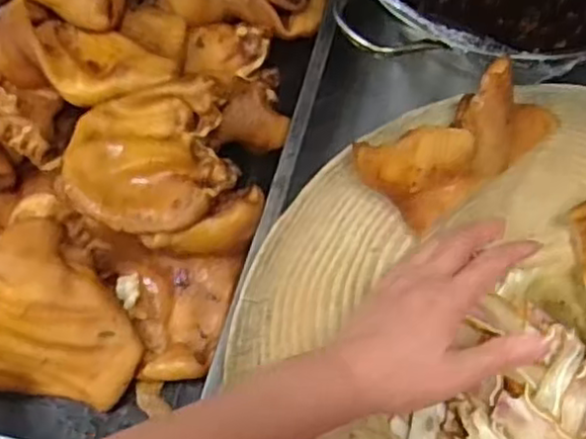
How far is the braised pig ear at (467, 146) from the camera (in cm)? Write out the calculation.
Edges: (364, 183), (512, 64)
True span ≈ 13.7 cm
Span in pixels = sqrt((512 - 364)^2 + (183 - 64)^2) = 190 px
Focal length ≈ 690 px
Distance from the camera = focal length * true span / span in pixels = 690 * 13.7 / 190 = 49.8 cm
